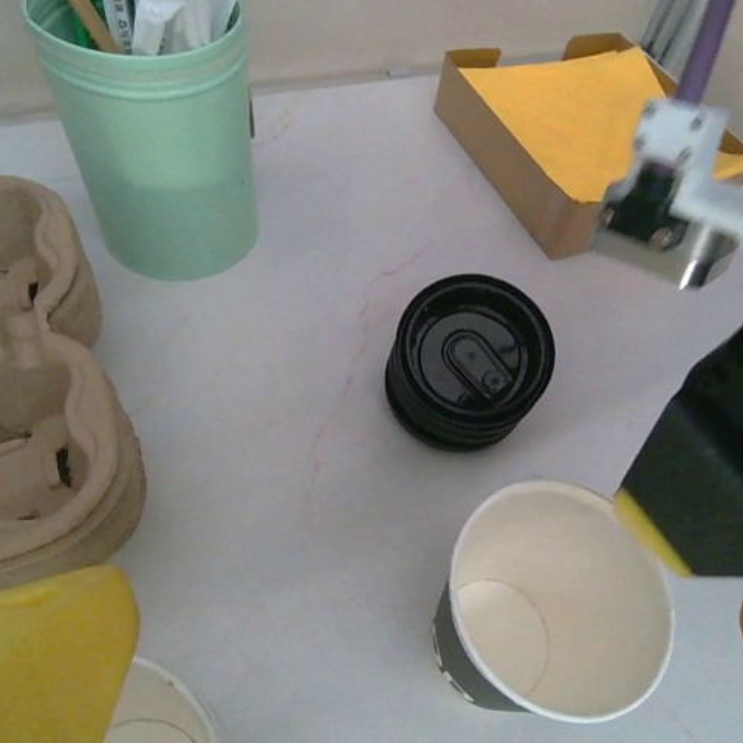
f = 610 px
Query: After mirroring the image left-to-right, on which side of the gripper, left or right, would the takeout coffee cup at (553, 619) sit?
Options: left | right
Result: left
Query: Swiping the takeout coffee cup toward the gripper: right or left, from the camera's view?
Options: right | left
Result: left
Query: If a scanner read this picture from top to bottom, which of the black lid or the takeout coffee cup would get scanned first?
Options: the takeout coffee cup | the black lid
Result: the black lid
